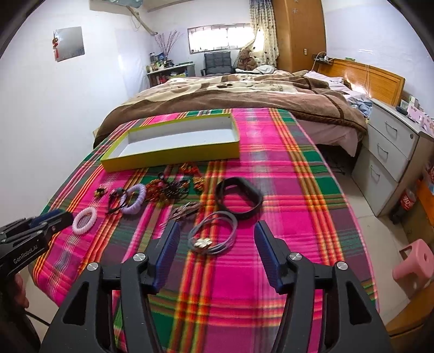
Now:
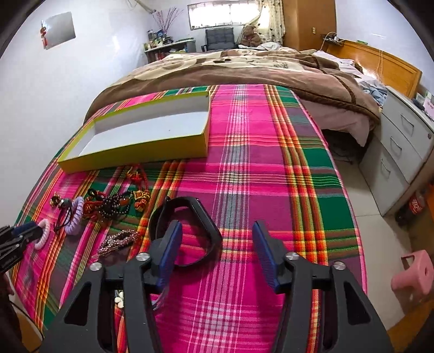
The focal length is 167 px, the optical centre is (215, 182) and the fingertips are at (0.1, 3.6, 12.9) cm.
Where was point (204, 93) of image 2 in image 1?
[225, 115]
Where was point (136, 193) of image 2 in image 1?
[195, 179]
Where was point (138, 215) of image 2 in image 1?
[198, 193]
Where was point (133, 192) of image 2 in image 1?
[191, 179]
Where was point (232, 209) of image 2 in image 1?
[265, 185]
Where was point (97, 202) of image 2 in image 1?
[159, 186]
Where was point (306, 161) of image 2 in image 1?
[305, 159]
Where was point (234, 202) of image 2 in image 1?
[265, 182]
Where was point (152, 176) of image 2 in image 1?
[201, 170]
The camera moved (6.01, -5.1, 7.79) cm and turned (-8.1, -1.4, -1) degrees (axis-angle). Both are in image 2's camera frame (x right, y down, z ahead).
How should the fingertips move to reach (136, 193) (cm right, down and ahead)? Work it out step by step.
In image 1: (195, 179)
Lens distortion: too large to triangulate
Depth: about 16.2 cm
Right of the camera: about -8.3 cm
Down from the camera: about 1.1 cm
From the fingertips = (right, down, depth) - fingertips = (-8.3, 1.1, 16.2) - (0.1, 3.6, 12.9) = (-8.4, -2.5, 3.3) cm
Would the fingertips close on that exact spot? no
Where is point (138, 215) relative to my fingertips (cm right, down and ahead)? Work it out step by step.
In image 1: (198, 193)
Lens distortion: too large to triangulate
Depth: about 15.5 cm
Right of the camera: about -7.9 cm
Down from the camera: about 3.3 cm
From the fingertips = (right, down, depth) - fingertips = (-7.9, 3.3, 15.5) - (0.1, 3.6, 12.9) = (-8.0, -0.3, 2.6) cm
Would the fingertips close on that exact spot? no
